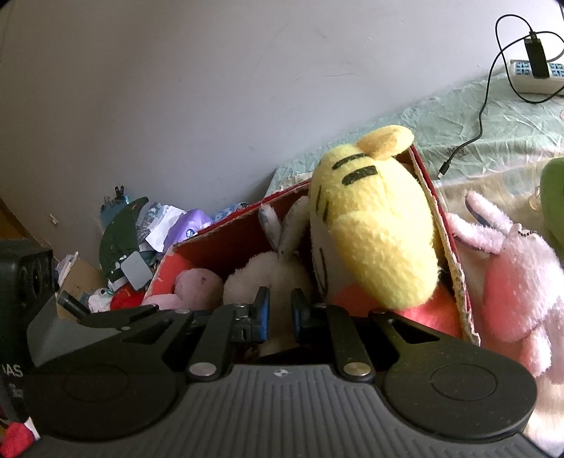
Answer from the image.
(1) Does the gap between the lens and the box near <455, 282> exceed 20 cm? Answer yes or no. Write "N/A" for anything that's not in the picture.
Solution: No
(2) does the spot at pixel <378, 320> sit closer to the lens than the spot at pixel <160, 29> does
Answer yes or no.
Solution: Yes
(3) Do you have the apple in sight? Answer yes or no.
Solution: No
